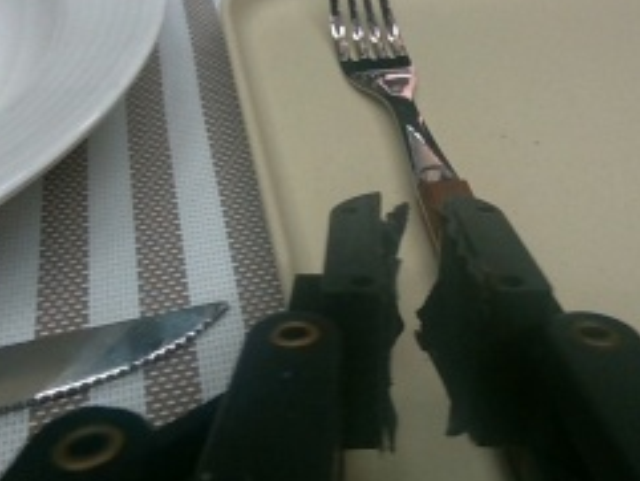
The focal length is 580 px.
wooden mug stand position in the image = Not in frame.
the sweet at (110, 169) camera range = Sweet not found.
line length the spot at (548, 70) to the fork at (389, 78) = 60 mm.
